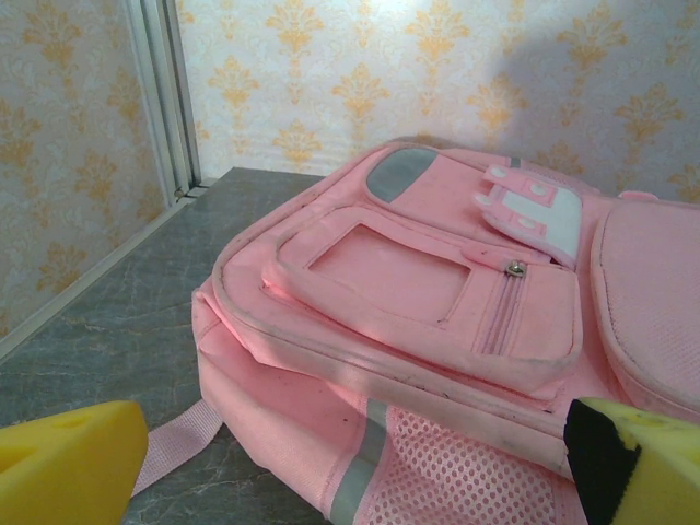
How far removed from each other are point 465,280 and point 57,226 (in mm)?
348

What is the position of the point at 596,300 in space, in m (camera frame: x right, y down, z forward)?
(0.128, 0.019, 0.217)

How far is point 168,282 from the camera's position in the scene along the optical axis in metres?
0.327

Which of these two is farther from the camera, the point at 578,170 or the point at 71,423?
the point at 578,170

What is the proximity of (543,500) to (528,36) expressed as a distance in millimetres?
406

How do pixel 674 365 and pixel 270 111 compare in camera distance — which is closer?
pixel 674 365

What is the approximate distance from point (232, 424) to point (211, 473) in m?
0.032

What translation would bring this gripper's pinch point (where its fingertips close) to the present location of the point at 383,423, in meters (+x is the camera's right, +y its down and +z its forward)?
(0.014, 0.030, 0.080)

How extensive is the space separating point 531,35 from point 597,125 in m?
0.113

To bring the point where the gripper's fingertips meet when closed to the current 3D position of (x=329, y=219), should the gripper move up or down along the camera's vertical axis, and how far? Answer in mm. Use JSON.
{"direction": "up", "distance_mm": 63}

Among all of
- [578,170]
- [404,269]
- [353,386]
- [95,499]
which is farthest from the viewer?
[578,170]

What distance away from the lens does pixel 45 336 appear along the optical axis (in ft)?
0.903

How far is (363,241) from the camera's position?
0.263 m

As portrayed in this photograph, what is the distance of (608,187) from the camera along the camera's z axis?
458 mm

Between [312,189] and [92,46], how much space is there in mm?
256

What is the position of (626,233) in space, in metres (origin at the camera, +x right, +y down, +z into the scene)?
(0.184, -0.020, 0.279)

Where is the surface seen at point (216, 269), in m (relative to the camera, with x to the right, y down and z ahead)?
(-0.069, 0.003, 0.232)

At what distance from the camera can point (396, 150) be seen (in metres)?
0.371

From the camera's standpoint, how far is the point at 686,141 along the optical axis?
16.60 inches

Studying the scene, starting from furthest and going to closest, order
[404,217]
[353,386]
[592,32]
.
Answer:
[592,32] > [404,217] > [353,386]

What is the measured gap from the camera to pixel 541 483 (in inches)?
5.86

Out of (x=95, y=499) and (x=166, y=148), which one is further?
(x=166, y=148)

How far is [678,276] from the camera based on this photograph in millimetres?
235

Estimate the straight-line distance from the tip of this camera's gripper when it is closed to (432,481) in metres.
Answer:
0.083

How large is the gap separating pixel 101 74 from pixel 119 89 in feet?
0.087

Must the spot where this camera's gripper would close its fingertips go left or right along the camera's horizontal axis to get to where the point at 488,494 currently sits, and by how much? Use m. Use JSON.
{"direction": "right", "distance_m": 0.049}

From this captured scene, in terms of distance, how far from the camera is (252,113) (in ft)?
1.622
